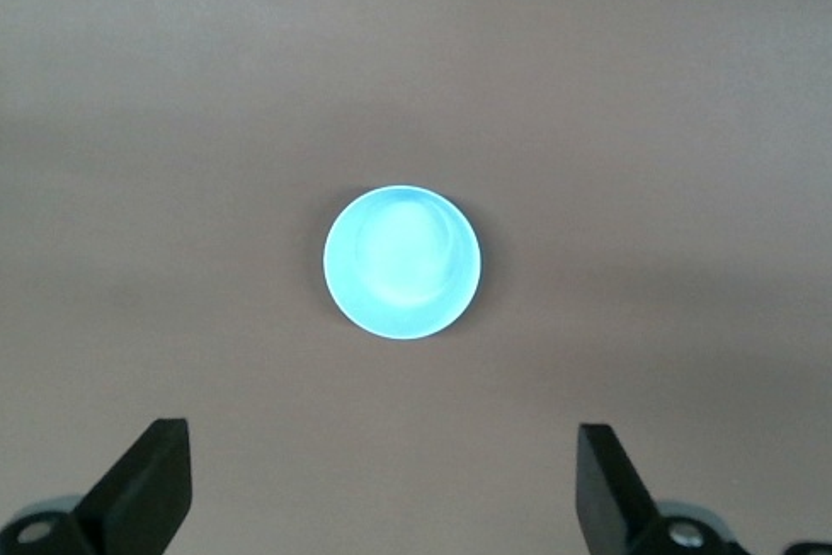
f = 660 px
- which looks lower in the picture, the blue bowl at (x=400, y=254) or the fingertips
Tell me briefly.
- In the picture, the fingertips appear lower than the blue bowl at (x=400, y=254).
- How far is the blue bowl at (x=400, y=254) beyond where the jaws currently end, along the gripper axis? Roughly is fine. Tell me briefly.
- The approach-axis offset between the TCP and the blue bowl at (x=400, y=254) is 38 centimetres.
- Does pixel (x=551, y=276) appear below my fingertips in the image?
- No.
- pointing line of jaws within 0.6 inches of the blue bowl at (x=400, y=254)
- no
